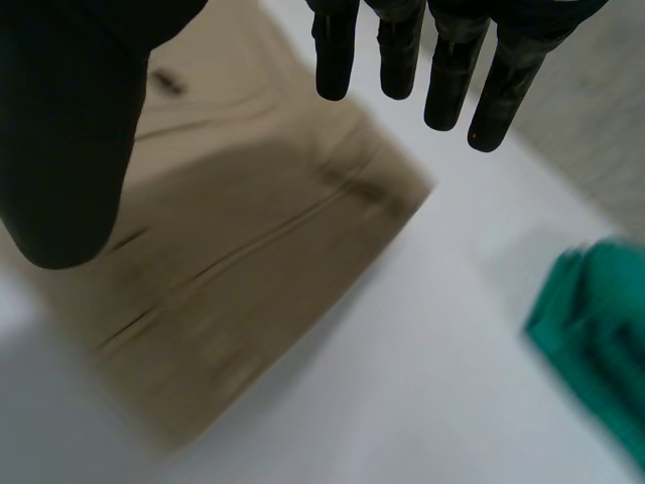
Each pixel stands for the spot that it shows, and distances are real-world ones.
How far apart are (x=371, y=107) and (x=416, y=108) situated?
0.104 m

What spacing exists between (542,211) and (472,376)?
358 mm

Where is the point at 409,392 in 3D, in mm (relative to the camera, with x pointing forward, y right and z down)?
(205, 47, 80)

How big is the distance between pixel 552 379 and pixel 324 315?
7.69 inches

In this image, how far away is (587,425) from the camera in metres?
0.273

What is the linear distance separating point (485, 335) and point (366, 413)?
128 millimetres

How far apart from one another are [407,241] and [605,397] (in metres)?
0.170

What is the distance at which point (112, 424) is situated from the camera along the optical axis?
0.132 m

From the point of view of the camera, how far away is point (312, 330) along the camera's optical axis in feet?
0.637

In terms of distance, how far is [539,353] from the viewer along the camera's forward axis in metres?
0.290

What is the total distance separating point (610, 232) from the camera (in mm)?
592

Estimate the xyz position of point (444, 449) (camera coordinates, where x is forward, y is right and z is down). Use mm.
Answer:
(196, 63, 105)

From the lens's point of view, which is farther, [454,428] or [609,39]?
[609,39]

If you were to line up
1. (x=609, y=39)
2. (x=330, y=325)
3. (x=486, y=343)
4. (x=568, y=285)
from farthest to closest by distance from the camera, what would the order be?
(x=609, y=39)
(x=568, y=285)
(x=486, y=343)
(x=330, y=325)

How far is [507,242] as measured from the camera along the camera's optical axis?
384 millimetres

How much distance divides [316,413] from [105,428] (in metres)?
0.081

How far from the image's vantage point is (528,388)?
0.858ft

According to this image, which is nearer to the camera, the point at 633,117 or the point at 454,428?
the point at 454,428

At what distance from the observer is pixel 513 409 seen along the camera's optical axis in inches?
9.50

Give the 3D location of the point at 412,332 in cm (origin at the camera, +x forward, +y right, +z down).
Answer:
(23.3, 5.5, 5.5)

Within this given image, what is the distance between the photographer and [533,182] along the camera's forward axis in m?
0.576

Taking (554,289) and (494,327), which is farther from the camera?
(554,289)

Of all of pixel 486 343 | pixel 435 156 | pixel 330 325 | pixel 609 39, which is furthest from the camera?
pixel 609 39
